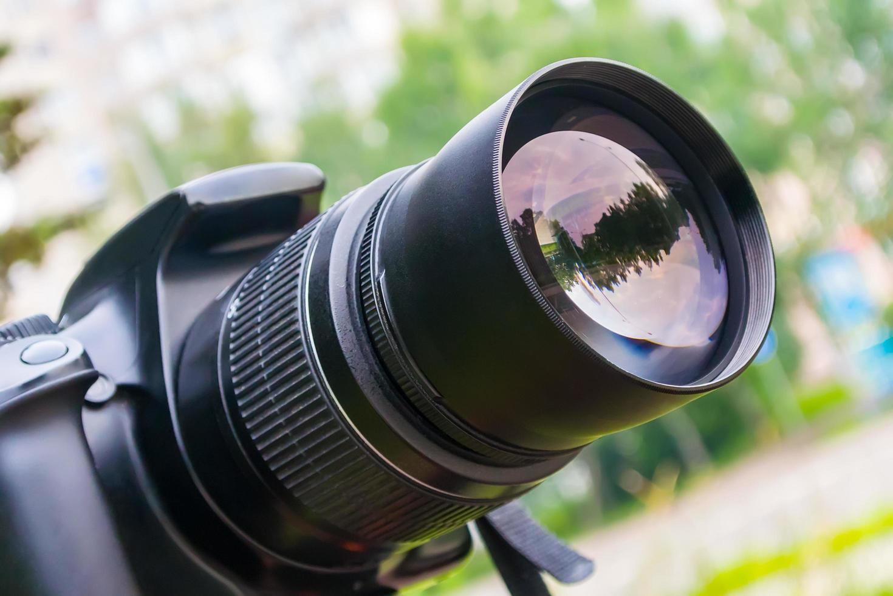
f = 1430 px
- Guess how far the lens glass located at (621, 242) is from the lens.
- roughly 27.8 centimeters
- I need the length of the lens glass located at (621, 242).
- roughly 5.6 centimeters
